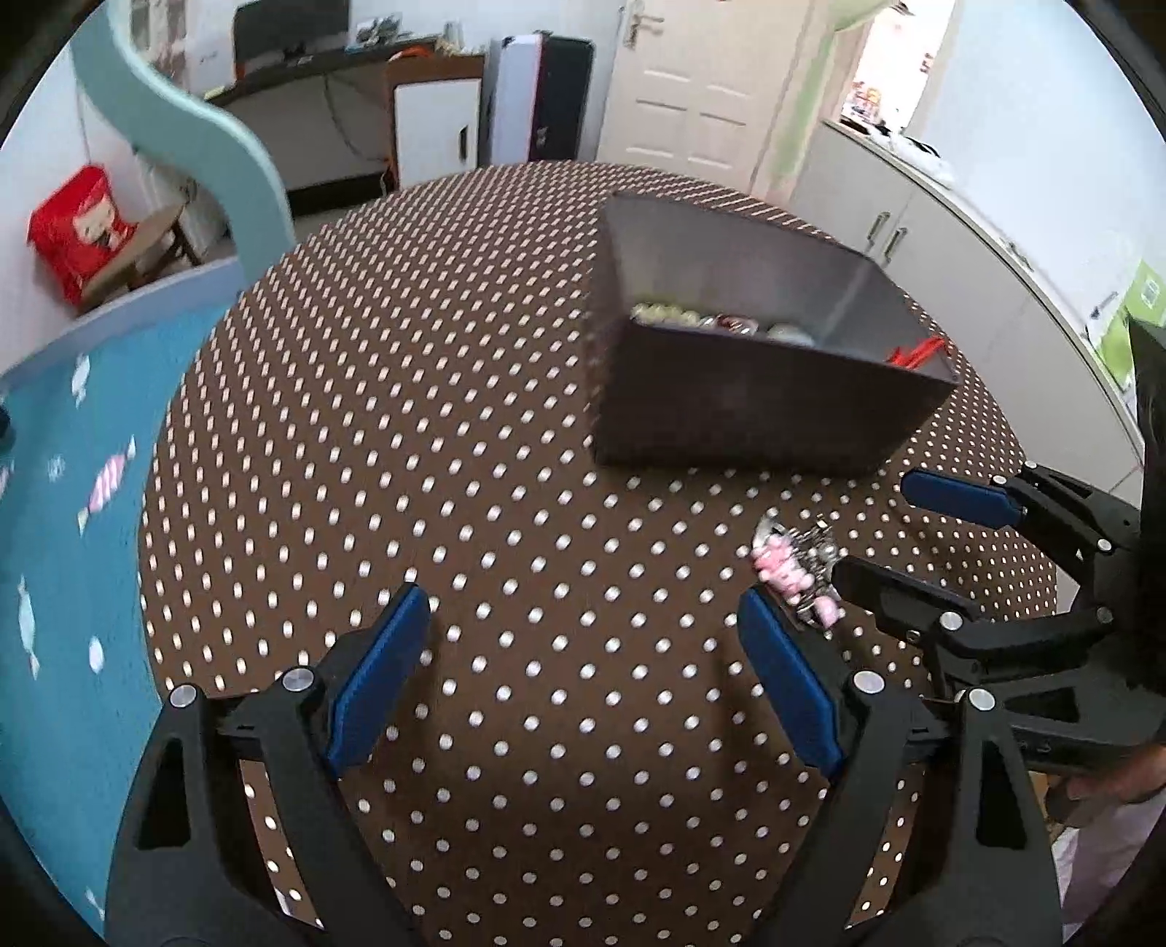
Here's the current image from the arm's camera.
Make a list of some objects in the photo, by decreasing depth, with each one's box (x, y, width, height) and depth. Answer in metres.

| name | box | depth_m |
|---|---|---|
| white cabinet | [394, 79, 88, 110] | 1.040 |
| white cabinet | [789, 127, 126, 127] | 0.868 |
| pink beaded hair clip | [751, 516, 91, 114] | 0.148 |
| red hair clip | [888, 337, 57, 33] | 0.144 |
| dark brown box | [584, 194, 374, 281] | 0.138 |

